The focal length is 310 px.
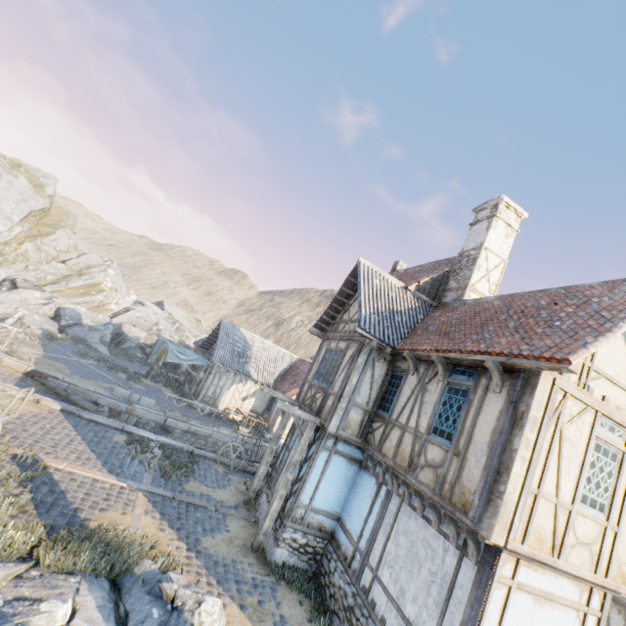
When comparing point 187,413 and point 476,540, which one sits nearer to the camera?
point 476,540

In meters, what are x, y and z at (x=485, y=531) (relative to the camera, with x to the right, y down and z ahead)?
(2.88, 3.64, 5.21)

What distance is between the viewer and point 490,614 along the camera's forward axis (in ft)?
17.2

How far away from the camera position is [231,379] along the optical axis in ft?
75.8

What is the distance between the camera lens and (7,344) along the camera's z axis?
1528 cm

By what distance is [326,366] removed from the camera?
11664 mm

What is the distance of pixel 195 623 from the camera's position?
5363 mm

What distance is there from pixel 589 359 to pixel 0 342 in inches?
889

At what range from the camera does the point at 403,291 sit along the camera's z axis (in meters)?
12.3

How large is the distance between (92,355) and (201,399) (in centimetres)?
810

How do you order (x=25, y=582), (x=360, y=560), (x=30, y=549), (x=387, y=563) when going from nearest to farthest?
(x=25, y=582) < (x=30, y=549) < (x=387, y=563) < (x=360, y=560)

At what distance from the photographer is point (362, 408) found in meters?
9.47

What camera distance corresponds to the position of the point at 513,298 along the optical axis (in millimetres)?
9320

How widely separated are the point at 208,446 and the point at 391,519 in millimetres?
13471

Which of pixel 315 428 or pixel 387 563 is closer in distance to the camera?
pixel 387 563

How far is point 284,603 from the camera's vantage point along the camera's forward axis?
7.60 meters

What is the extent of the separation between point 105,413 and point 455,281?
57.4 feet

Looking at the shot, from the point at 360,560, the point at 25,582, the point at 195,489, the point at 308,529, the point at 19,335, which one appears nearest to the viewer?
the point at 25,582

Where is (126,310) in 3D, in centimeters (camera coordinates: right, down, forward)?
(-1970, -26, 3309)

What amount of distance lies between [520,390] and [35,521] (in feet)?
32.5

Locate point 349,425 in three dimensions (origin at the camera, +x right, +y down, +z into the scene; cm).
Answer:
(109, 337, 934)

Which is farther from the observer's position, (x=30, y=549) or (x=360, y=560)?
(x=360, y=560)

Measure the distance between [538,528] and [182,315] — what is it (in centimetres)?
4722
